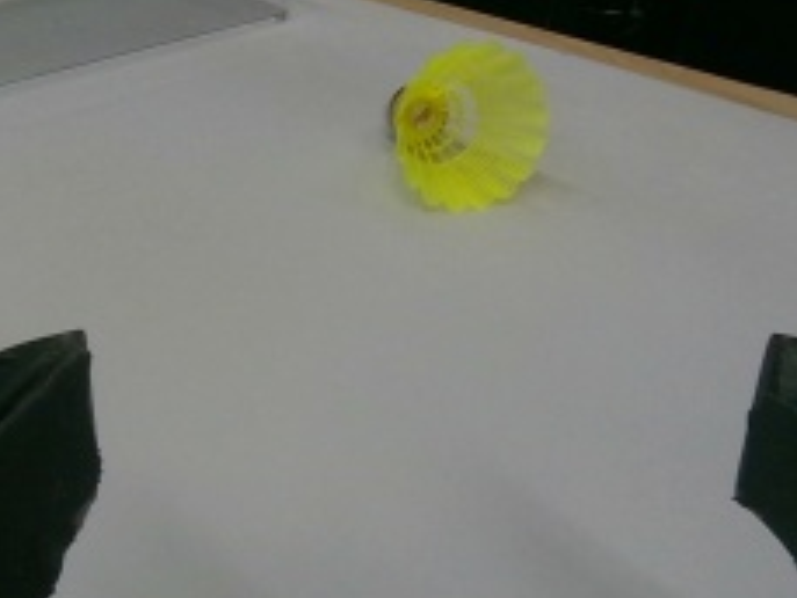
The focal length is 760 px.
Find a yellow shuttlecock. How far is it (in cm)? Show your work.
Location: (471, 116)
Opposite edges: (446, 50), (495, 199)
Span in pixels = √((495 − 446)² + (199 − 50)²) = 157 px
Real span ≈ 6.2 cm
Depth = focal length × real span ÷ span in pixels = 760 × 6.2 ÷ 157 = 30.0 cm
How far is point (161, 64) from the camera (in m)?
0.424
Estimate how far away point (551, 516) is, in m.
0.184
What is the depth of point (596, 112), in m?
0.385
